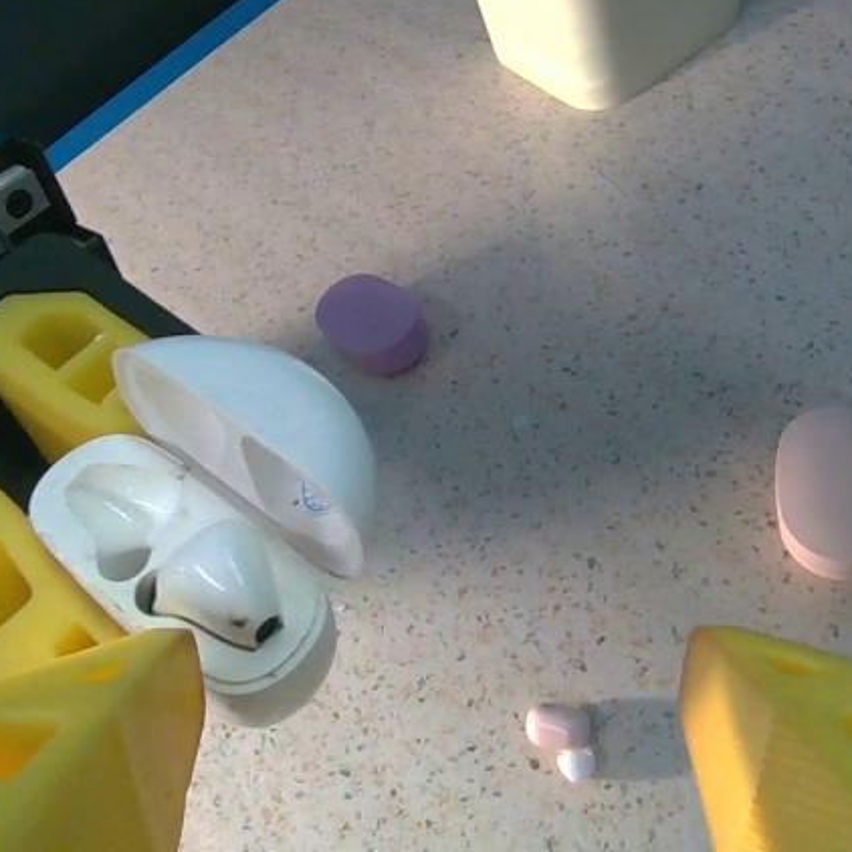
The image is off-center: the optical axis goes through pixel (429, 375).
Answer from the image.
position of the white stemmed earbud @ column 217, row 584 wrt camera, x right, y down, z forward, units metres? Answer: (-0.028, 0.027, 0.104)
Give me the signed offset of the lilac stub from the camera along each of the axes x right, y down, z forward, in metres. Answer: (-0.028, -0.028, 0.379)
